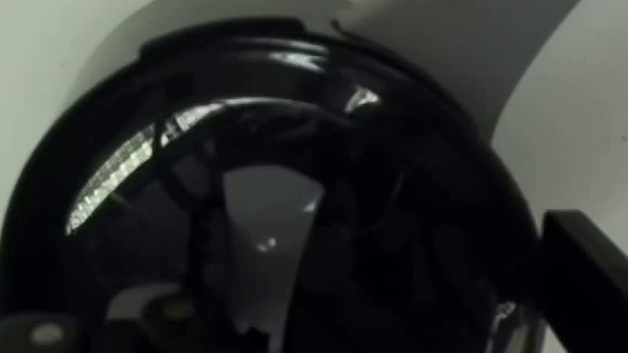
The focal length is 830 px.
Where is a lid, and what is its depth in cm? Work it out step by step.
Pixel: (265, 175)
Opposite edges: (42, 141), (525, 282)
Span in pixels = √((525 - 42)² + (282 - 141)²) = 503 px
True span ≈ 9.8 cm
Distance = focal length · true span / span in pixels = 830 · 9.8 / 503 = 16.2 cm
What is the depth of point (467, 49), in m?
0.167
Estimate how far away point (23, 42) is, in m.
0.245
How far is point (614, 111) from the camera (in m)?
0.252
